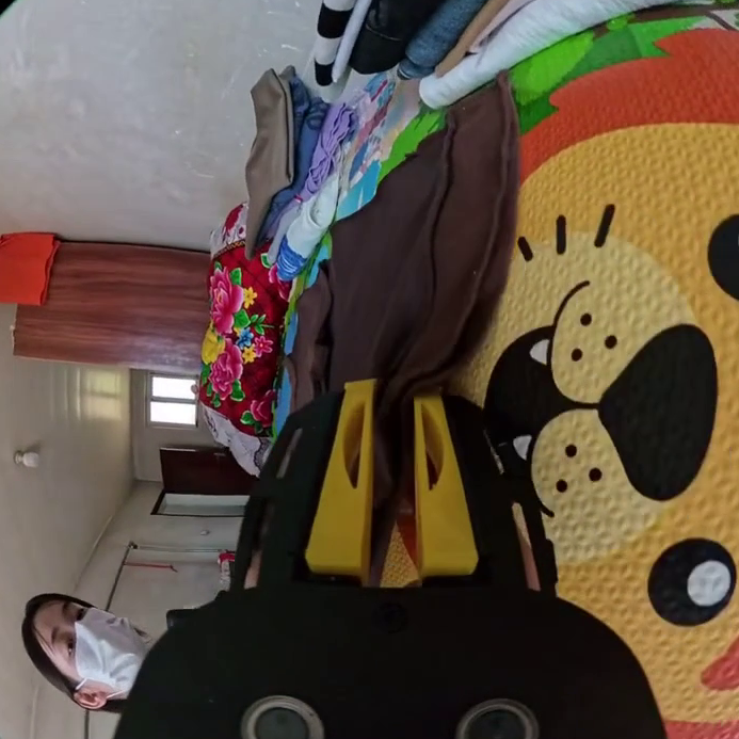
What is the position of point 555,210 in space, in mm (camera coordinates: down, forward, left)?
(-85, 127, -94)

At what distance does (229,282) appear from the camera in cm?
122.1

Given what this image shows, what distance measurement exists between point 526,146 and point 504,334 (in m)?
0.127

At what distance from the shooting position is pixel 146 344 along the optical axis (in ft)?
5.649

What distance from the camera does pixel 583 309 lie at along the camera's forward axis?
109 millimetres

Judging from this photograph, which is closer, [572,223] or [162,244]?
[572,223]

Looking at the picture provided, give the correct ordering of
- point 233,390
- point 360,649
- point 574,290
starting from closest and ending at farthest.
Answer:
point 360,649 → point 574,290 → point 233,390

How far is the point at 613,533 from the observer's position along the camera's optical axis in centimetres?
7.8

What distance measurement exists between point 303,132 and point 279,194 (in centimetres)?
18.0

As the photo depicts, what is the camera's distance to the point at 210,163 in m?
0.938

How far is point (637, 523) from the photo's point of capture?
0.070m

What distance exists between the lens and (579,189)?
4.42 inches

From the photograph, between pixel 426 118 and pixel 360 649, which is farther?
pixel 426 118

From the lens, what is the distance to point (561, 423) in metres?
0.112

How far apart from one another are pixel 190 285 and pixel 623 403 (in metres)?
2.243

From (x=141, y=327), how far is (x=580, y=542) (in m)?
2.302

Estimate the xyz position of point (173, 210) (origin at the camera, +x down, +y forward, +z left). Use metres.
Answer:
(-0.849, 1.301, 1.047)

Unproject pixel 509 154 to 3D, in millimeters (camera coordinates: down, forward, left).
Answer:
(-141, 154, -86)

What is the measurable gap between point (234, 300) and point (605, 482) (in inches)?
53.77

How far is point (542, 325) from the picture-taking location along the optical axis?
129mm

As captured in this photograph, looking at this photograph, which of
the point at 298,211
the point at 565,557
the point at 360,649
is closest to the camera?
the point at 360,649

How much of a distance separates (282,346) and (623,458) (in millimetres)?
1157

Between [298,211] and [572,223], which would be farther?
[298,211]
